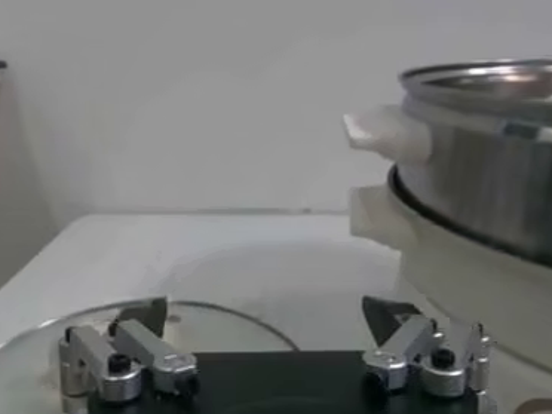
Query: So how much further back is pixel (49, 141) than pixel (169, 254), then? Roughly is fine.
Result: roughly 10 cm
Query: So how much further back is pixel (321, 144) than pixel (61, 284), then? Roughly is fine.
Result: roughly 16 cm
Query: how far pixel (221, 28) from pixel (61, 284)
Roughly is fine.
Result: roughly 37 cm
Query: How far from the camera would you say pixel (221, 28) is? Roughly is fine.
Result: roughly 63 cm
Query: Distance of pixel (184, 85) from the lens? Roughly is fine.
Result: roughly 65 cm
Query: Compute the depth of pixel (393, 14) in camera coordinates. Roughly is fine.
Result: roughly 62 cm
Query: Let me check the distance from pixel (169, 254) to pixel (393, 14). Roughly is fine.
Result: roughly 41 cm
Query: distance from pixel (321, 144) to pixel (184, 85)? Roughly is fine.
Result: roughly 20 cm
